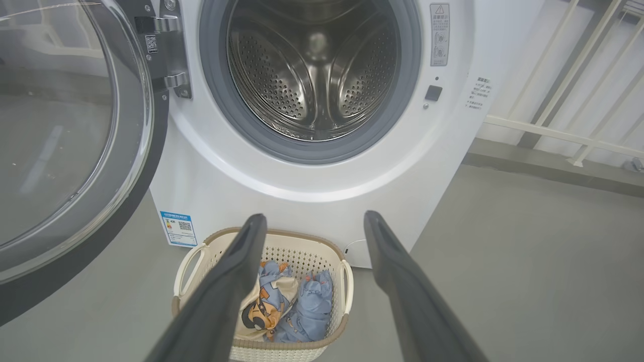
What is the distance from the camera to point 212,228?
555 mm

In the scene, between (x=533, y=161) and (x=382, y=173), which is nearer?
(x=382, y=173)

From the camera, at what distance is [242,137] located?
1.465 feet

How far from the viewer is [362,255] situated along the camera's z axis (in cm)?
60.5

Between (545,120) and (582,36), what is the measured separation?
39.3 cm

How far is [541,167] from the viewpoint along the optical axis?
49.49 inches

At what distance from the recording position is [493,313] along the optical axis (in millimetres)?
601

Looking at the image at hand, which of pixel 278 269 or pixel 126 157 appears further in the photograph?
pixel 278 269

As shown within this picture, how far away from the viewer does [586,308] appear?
2.133 ft

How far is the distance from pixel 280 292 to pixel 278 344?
0.386ft

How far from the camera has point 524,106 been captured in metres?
1.209

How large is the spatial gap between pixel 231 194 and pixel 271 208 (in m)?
0.085

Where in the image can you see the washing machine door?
[61, 274]

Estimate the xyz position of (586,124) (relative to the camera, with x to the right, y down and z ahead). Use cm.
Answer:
(131.0, -25.7, 116.9)

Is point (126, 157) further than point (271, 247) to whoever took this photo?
No

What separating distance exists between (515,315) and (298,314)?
1.826ft

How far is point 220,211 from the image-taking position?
52.7 cm

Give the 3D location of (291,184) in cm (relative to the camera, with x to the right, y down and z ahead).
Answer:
(-5.9, 1.7, 50.3)
